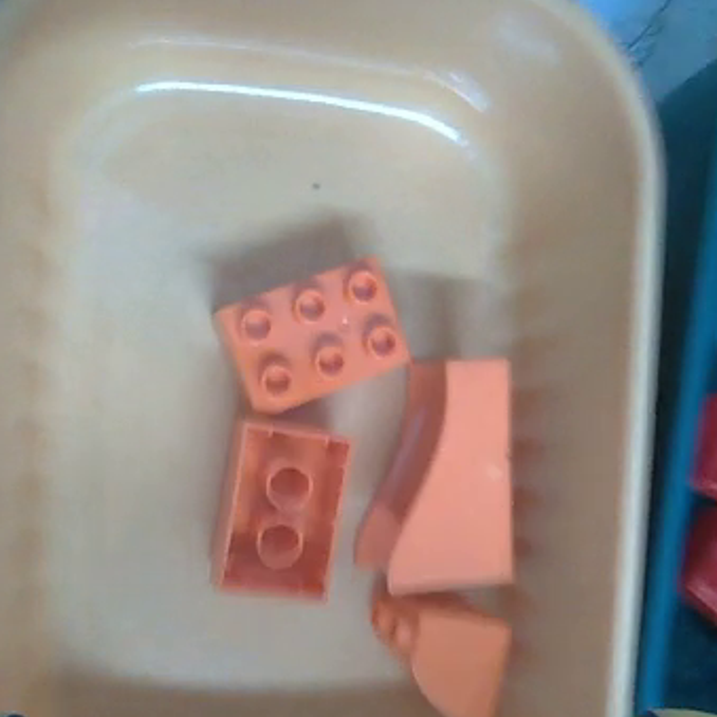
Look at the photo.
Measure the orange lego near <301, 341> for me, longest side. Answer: 0.047m.
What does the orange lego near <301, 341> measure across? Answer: 0.031m.
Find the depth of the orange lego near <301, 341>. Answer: 0.229m.
